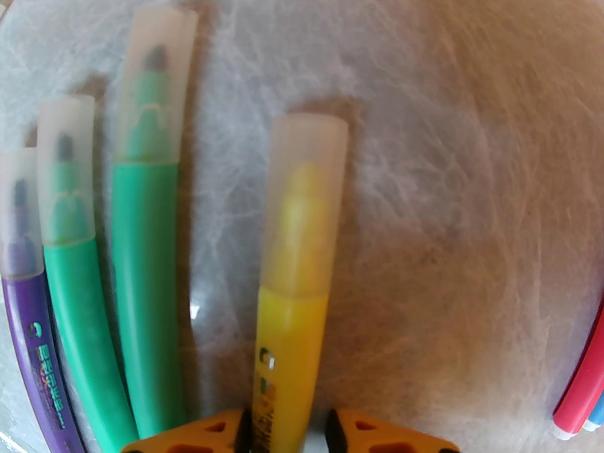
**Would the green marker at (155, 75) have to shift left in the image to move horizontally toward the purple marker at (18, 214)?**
yes

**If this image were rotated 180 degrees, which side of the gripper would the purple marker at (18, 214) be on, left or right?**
right

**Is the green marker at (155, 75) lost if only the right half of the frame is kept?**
yes

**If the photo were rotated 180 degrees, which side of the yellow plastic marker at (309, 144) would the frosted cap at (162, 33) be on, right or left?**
right

